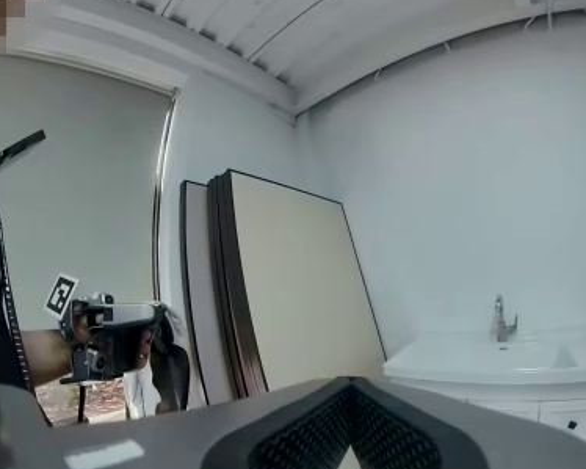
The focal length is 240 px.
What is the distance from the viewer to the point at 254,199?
4.099ft

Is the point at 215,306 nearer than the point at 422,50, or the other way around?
the point at 215,306

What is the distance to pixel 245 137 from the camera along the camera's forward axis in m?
1.819

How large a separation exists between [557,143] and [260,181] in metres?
1.677

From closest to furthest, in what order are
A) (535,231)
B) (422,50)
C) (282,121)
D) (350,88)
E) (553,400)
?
(553,400) < (535,231) < (422,50) < (350,88) < (282,121)

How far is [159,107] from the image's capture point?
1606mm

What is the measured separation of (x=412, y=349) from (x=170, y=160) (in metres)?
1.813

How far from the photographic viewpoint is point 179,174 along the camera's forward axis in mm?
1437

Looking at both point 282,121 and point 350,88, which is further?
point 282,121

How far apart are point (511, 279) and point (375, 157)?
1226 mm

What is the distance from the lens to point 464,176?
116.1cm

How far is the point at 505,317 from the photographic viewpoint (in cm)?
89.4

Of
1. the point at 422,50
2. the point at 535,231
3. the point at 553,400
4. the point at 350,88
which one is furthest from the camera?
the point at 350,88

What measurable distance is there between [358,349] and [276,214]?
35.70 inches

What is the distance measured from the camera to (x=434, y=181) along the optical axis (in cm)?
129.7

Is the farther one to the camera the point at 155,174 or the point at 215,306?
the point at 155,174

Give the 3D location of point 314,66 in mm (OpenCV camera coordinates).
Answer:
(114, -1428, 1848)

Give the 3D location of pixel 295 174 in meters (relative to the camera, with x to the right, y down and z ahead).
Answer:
(0.011, -0.517, 2.086)

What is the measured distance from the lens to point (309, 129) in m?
2.177

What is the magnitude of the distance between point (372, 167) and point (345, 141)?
1.206ft

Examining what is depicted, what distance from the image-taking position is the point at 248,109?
1.903 metres

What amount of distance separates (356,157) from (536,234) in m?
1.339

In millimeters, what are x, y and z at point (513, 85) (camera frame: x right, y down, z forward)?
(1263, -987, 951)
